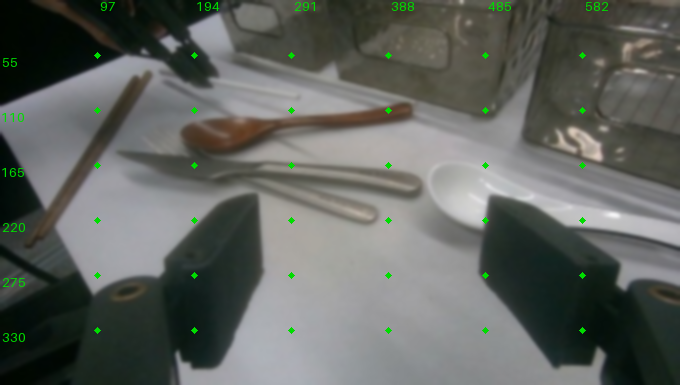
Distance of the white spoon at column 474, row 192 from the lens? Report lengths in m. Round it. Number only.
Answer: 0.19
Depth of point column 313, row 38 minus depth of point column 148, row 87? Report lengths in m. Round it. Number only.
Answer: -0.06
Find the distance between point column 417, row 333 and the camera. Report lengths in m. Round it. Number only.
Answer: 0.16
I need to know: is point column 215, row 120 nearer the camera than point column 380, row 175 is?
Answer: no
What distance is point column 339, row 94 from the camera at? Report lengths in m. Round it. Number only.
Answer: 0.31
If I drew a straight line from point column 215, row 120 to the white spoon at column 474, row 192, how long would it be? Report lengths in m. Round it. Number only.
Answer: 0.20
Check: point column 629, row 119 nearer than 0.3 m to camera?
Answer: yes
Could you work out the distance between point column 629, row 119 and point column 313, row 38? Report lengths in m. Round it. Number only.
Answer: 0.25
